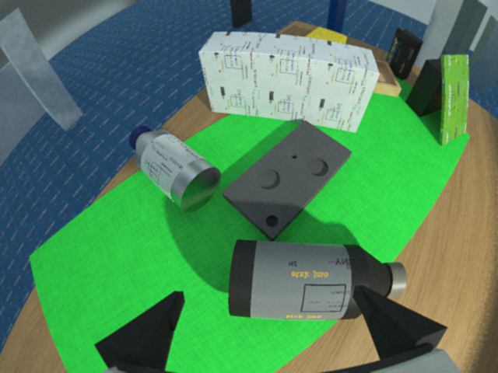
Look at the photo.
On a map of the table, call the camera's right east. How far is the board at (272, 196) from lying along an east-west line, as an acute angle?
45°
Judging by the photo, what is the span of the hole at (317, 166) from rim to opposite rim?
2.3 centimetres
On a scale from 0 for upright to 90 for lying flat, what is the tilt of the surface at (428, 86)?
0°
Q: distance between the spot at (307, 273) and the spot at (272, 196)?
9.5 centimetres
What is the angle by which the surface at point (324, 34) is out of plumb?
90°
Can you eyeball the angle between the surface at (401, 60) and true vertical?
0°
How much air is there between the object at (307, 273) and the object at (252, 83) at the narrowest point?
15.4 centimetres
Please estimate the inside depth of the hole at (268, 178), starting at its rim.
0.3 centimetres
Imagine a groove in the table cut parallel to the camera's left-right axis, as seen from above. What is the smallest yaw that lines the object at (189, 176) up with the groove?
41°
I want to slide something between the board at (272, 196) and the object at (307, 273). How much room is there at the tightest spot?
1.3 centimetres
